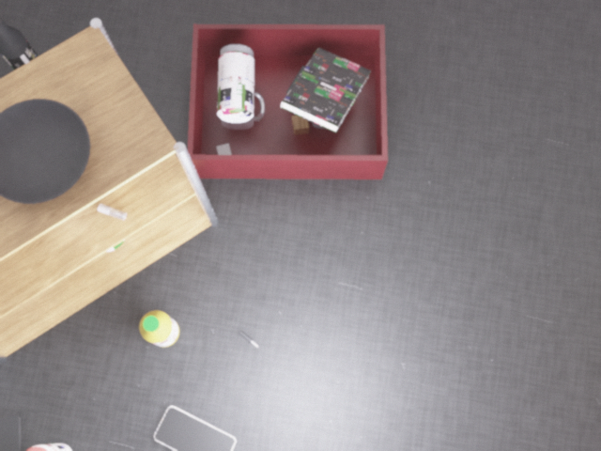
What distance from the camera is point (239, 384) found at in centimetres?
149.9

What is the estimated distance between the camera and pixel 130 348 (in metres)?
1.52

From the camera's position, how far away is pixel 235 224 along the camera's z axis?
5.193 ft

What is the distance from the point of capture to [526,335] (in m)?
1.52

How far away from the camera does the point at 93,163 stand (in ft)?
3.74

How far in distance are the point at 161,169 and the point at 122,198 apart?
3.44 inches

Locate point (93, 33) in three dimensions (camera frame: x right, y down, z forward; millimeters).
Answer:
(-331, -307, 1194)

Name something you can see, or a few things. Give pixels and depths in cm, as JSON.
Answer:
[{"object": "book", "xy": [326, 89], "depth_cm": 152.0}, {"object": "block", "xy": [300, 125], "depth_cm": 160.1}]

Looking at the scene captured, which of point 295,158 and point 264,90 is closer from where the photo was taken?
point 295,158

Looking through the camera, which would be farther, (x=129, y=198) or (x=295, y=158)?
(x=295, y=158)

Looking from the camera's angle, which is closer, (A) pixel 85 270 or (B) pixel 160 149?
(B) pixel 160 149

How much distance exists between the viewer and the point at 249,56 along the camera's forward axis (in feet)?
4.99

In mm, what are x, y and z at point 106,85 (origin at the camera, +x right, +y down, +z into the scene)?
(-304, -220, 1172)

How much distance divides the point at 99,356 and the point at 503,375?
81.7 centimetres

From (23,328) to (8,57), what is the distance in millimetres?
559

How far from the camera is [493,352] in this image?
1.51 m

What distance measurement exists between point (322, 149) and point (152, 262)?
0.43 metres

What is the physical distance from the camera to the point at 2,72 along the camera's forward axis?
1.67 meters
